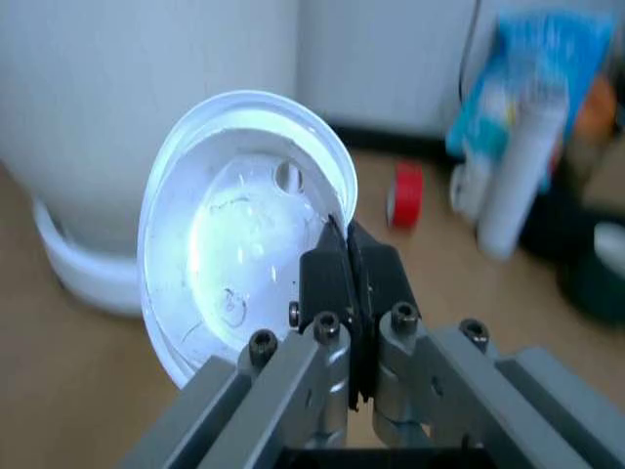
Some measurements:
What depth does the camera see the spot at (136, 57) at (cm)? Maybe 27.8 cm.
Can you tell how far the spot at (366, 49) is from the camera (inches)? It's roughly 29.9 in from the lens.
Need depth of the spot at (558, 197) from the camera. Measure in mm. 582 mm, roughly.
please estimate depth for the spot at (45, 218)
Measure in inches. 17.0 in.
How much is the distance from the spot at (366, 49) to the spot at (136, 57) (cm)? I get 60.1 cm.
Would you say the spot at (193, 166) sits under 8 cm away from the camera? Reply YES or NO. NO
